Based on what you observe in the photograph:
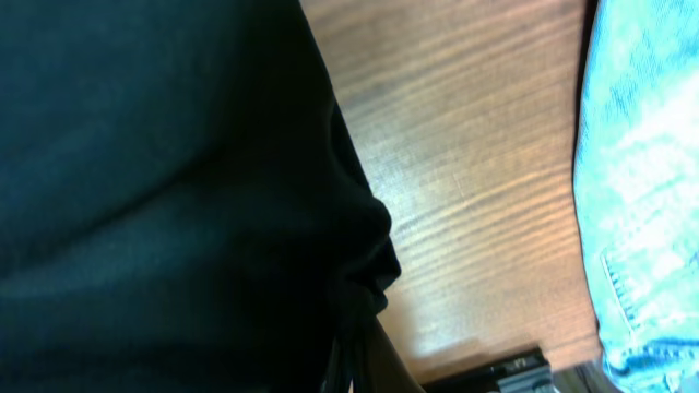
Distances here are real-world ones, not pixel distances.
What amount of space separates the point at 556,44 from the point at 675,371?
365mm

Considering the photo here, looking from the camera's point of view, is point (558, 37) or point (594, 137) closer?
point (558, 37)

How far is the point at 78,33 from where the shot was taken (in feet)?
0.525

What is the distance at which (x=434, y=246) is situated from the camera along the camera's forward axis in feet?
0.823

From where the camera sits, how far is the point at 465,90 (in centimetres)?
19.1

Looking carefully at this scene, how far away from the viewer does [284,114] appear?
0.618ft

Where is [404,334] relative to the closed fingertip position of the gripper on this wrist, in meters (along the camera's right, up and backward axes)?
(0.050, -0.085, -0.209)

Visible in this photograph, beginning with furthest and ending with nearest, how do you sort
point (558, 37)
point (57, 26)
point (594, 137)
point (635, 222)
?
1. point (635, 222)
2. point (594, 137)
3. point (558, 37)
4. point (57, 26)

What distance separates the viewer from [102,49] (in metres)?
0.165

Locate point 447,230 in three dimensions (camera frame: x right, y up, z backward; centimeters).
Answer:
(7.0, -2.5, -24.4)

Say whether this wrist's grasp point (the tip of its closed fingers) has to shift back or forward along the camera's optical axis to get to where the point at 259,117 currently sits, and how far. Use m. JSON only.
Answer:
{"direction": "forward", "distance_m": 0.092}

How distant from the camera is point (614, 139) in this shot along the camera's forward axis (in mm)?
207

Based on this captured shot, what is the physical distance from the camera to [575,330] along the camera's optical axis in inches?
12.91

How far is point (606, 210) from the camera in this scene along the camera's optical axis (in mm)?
242

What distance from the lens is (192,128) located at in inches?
7.29

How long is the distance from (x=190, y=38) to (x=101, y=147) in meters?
0.077

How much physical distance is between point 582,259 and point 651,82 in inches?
5.65

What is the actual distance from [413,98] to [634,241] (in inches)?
8.18

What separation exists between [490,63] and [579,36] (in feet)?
0.154

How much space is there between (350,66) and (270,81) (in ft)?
0.135

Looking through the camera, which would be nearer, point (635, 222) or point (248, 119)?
point (248, 119)

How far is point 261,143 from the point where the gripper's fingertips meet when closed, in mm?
125

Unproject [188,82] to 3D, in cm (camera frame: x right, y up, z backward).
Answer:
(-7.8, 5.6, -17.5)

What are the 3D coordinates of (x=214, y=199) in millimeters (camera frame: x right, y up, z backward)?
(-74, -2, -200)

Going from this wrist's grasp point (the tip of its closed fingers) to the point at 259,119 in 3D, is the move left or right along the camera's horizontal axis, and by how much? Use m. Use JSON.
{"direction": "left", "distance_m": 0.046}

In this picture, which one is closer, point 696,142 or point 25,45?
point 25,45

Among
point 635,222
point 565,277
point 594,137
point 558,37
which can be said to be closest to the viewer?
point 558,37
